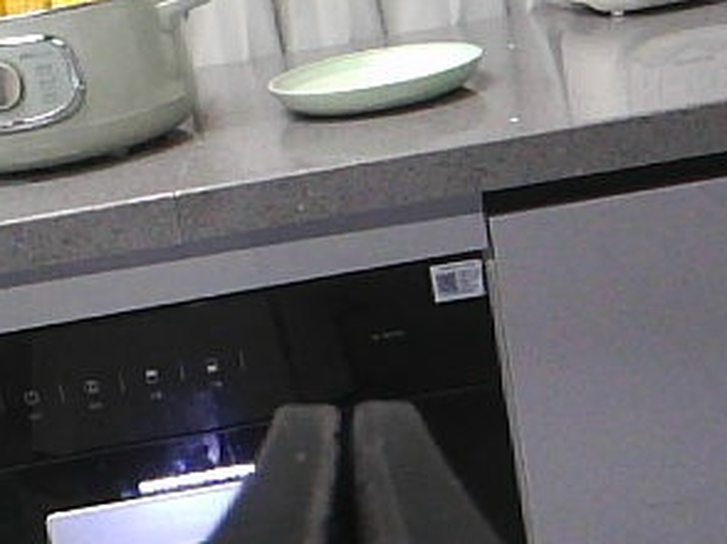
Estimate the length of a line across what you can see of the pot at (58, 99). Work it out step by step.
Actual size ≈ 12.3 cm
Edges: (42, 11), (69, 159)
Size in the image = √((69 - 42)² + (159 - 11)²) = 150 px
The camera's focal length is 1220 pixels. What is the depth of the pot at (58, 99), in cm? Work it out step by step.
Distance from the camera = focal length × actual size / size in the image = 1220 × 12.3 / 150 = 100.0 cm
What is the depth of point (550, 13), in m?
1.459
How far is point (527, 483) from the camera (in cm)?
98.9
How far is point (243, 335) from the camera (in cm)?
95.0
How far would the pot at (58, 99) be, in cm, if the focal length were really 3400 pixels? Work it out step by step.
Distance from the camera = focal length × actual size / size in the image = 3400 × 12.3 / 150 = 278.8 cm
